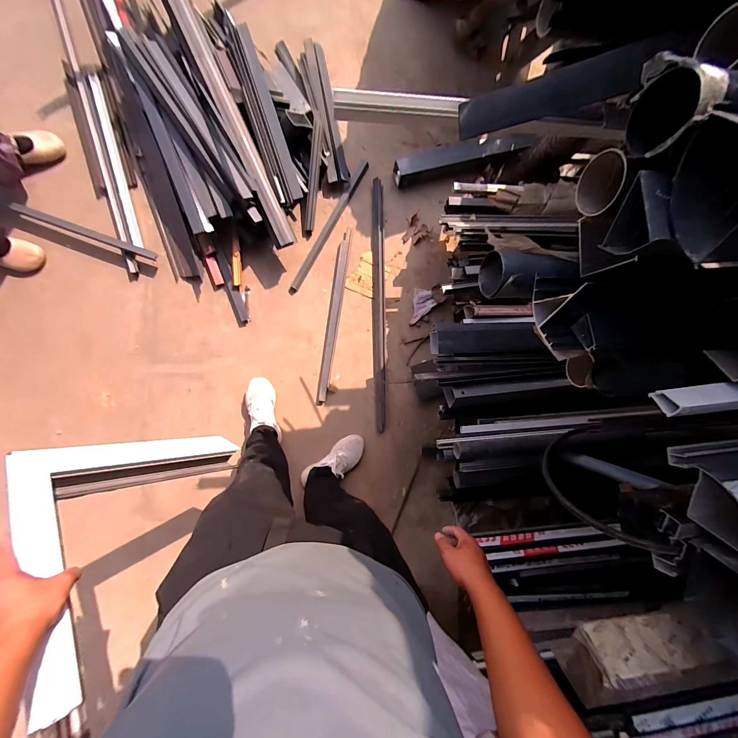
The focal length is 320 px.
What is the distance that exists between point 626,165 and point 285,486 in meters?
0.90

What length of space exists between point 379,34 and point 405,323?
1.26 meters

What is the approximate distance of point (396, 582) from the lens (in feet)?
1.61

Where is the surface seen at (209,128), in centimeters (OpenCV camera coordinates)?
(-53.4, -80.5, 108.6)

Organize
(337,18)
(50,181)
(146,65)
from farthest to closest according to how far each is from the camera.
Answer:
(337,18), (50,181), (146,65)

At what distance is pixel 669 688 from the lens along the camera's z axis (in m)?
0.39

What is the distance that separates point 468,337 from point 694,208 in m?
0.86

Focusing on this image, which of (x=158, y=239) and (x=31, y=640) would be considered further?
(x=158, y=239)

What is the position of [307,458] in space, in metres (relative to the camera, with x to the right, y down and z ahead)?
(-0.254, 0.370, 1.339)

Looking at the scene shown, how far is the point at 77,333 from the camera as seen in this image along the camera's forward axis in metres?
1.30

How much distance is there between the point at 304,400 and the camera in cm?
133.9

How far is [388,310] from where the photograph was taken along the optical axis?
136.1cm

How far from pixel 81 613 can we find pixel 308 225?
1.80 metres

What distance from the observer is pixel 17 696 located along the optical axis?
36.5cm

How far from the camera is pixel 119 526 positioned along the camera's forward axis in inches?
46.74

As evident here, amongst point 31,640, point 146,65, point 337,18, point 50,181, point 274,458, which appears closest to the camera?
point 31,640

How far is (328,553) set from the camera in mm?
458

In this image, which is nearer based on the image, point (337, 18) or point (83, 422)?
point (83, 422)

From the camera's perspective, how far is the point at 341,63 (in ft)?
4.43

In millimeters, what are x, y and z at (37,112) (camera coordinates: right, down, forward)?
(-1189, -918, 1163)

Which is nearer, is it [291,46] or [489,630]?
[489,630]

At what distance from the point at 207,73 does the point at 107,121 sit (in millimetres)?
472

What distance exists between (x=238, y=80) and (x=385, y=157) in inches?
23.87
